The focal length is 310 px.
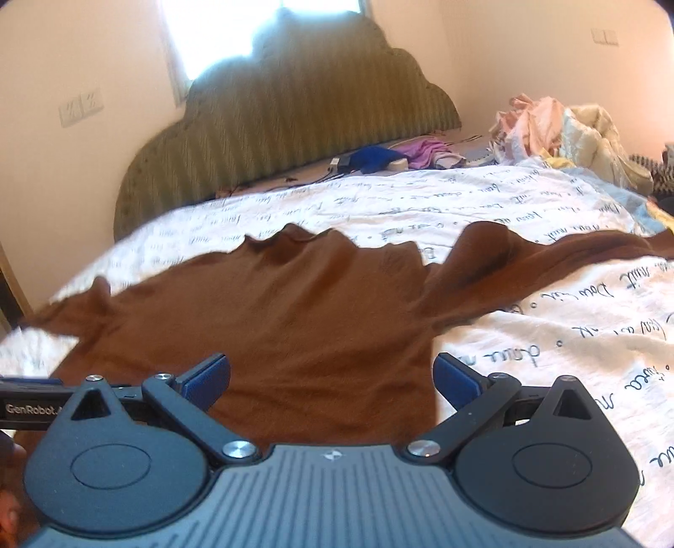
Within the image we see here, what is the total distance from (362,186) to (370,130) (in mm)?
1073

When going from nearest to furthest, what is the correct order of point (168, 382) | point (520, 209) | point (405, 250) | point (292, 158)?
1. point (168, 382)
2. point (405, 250)
3. point (520, 209)
4. point (292, 158)

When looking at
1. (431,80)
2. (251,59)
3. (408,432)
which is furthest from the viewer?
(431,80)

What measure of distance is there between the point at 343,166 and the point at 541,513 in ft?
3.650

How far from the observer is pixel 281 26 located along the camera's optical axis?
101.0cm

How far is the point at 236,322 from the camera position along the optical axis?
0.314 m

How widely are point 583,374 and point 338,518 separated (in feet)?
0.753

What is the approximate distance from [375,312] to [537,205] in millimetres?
343

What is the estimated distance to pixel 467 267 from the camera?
0.279 meters

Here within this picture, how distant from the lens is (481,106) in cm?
177.4

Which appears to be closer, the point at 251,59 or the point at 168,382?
the point at 168,382

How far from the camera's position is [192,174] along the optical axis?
1.031m

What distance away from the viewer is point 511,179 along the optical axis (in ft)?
1.645

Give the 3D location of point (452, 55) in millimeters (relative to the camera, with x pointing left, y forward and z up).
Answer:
(-860, 1724, 1662)

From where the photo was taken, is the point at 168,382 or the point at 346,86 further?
the point at 346,86

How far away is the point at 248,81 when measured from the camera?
3.387ft

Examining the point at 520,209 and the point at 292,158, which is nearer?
the point at 520,209

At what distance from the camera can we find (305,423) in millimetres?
198

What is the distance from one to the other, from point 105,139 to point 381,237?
41.60 inches

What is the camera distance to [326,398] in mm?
214

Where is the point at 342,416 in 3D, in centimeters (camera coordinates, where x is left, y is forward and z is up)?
(-0.5, 19.8, -8.9)

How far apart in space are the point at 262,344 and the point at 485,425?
9.39 inches

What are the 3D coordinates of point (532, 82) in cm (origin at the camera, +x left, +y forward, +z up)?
(-125.4, 139.1, 127.5)
